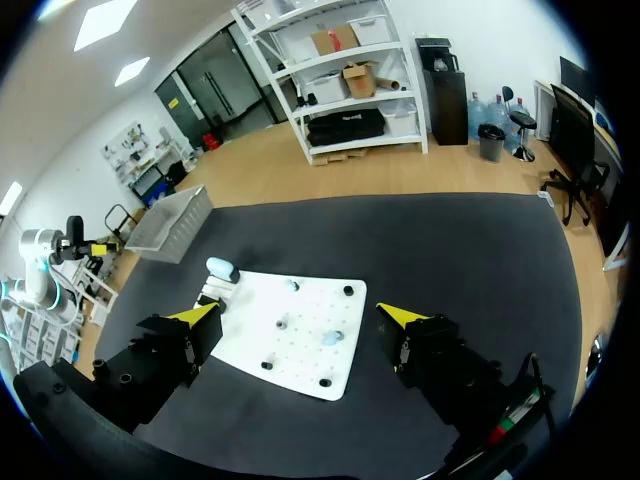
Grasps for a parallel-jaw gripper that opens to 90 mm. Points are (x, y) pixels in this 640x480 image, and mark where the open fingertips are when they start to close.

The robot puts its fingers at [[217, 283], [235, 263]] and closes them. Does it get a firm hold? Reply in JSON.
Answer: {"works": true}

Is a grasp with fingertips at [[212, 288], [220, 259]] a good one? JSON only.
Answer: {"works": true}

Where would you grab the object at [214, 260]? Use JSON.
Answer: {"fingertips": [[220, 286], [232, 261]]}

